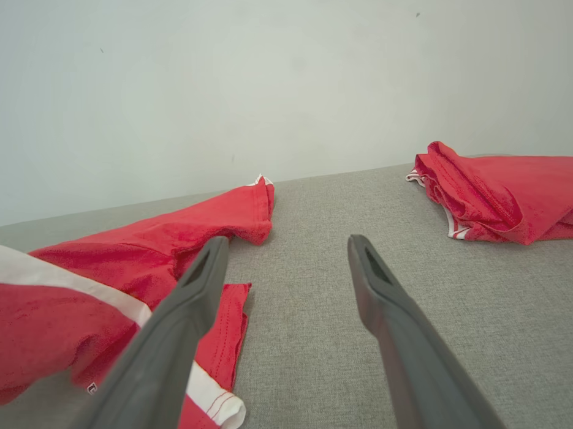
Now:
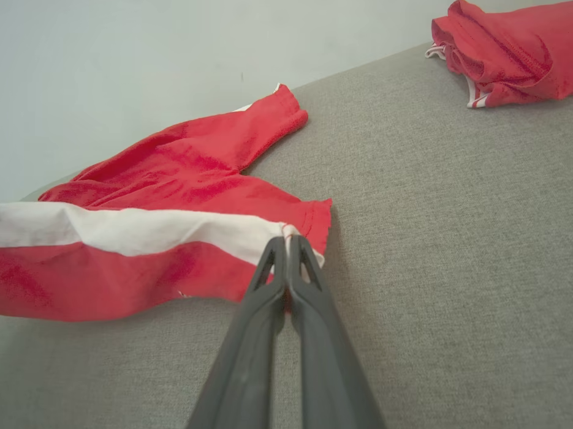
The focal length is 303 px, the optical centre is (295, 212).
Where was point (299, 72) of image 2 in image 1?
[287, 164]
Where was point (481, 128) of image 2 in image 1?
[462, 258]
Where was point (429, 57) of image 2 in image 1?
[409, 181]
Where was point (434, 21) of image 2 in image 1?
[418, 156]
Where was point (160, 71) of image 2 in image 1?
[154, 140]
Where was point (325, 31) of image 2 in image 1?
[315, 136]
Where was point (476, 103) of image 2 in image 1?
[456, 234]
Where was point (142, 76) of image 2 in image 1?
[134, 140]
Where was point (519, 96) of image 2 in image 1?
[493, 236]
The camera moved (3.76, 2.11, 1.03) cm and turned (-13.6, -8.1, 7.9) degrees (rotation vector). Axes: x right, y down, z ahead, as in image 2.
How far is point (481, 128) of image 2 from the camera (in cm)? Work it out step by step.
Match in image 1: (462, 258)
Lens distortion: small
Without the rotation = (462, 258) rotated by (13.6, 8.1, -7.9) degrees = (523, 158)
Shift in x = 523 - 481 = 42 px
Pixels from centre = 523 - 295 = 228 px
Depth = (focal length * move right - pixels from centre * move ahead) / shift = (303 * 3.76 - 228 * 1.03) / 42 = (1139.28 - 234.84) / 42 = 904.44 / 42 = 21.5 cm
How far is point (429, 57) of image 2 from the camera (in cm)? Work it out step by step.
Match in image 1: (409, 181)
Lens distortion: small
Without the rotation = (409, 181) rotated by (13.6, 8.1, -7.9) degrees = (459, 79)
Shift in x = 459 - 429 = 30 px
Pixels from centre = 459 - 295 = 164 px
Depth = (focal length * move right - pixels from centre * move ahead) / shift = (303 * 3.76 - 164 * 1.03) / 30 = (1139.28 - 168.92) / 30 = 970.36 / 30 = 32.3 cm
